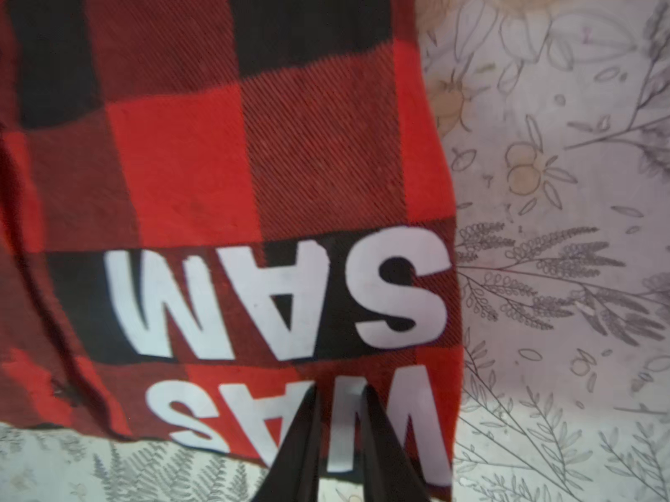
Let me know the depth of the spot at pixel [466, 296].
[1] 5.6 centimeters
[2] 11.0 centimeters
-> 2
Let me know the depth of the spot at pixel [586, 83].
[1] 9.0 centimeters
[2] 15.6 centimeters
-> 1
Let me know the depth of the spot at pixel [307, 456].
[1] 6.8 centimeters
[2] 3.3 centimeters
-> 1
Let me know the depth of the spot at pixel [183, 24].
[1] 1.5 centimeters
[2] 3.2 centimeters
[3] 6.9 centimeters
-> 3
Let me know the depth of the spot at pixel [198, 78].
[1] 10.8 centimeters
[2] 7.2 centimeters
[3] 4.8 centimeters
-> 2
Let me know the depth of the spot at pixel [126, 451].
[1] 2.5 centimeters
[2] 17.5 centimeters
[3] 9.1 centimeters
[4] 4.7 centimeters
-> 2
